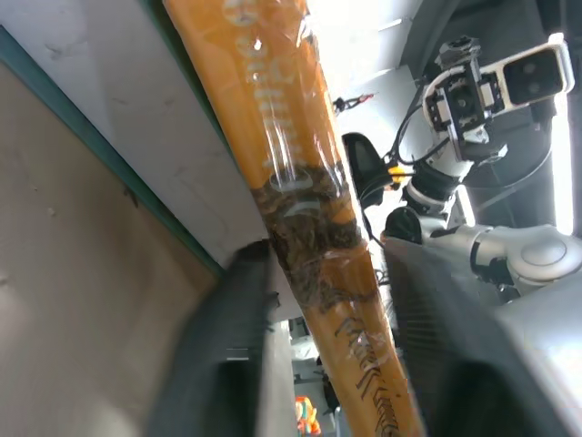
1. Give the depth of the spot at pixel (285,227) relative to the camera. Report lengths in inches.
roughly 3.5 inches
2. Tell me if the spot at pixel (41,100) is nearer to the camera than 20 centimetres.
yep
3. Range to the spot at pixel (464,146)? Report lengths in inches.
roughly 14.2 inches
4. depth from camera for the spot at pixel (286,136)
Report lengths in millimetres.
roughly 78 millimetres
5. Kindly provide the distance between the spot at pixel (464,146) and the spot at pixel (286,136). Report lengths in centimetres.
roughly 33.6 centimetres
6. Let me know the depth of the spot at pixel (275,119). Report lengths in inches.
roughly 3.0 inches
